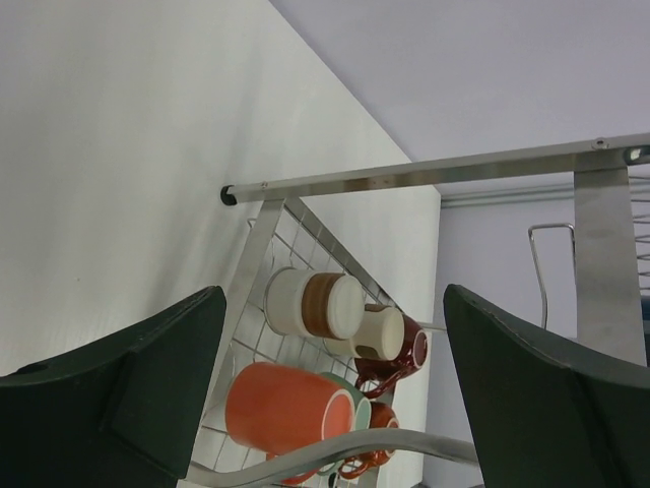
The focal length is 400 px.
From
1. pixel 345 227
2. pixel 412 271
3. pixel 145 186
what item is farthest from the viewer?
pixel 412 271

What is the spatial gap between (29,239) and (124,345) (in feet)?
0.87

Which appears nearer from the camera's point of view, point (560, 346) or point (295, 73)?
point (560, 346)

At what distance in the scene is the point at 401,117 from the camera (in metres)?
0.76

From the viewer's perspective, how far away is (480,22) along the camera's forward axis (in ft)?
1.70

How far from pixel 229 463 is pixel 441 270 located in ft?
2.56

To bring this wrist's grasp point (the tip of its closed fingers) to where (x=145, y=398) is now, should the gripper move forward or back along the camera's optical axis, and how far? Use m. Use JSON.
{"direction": "back", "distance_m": 0.060}

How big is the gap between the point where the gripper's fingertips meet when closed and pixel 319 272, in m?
0.26

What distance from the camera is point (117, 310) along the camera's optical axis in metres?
0.34

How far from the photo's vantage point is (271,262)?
0.45m

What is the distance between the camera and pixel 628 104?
63.6 cm

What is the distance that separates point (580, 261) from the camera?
0.24 m

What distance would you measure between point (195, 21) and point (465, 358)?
443 mm

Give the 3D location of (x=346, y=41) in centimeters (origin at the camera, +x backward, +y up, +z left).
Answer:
(-58.2, 30.0, -2.4)

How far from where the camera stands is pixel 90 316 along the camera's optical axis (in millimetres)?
323

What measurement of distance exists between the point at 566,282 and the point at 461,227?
287 millimetres

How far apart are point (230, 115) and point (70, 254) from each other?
0.23m

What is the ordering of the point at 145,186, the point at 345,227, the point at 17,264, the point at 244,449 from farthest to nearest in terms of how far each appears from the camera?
the point at 345,227
the point at 244,449
the point at 145,186
the point at 17,264

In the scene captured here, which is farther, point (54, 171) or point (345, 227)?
point (345, 227)

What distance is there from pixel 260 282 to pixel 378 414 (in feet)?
0.83

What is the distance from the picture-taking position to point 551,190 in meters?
0.96

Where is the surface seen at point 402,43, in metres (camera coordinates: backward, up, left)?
(-0.570, 0.291, -0.105)

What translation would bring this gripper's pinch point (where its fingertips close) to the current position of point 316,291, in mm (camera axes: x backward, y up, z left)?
(-241, -27, 15)

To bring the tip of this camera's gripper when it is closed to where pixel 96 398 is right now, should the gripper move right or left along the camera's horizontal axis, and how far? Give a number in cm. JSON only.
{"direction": "left", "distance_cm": 4.3}

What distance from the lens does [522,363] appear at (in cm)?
8.7

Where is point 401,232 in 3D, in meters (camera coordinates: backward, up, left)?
(-0.845, 0.026, -0.152)

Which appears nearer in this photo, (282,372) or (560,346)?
(560,346)
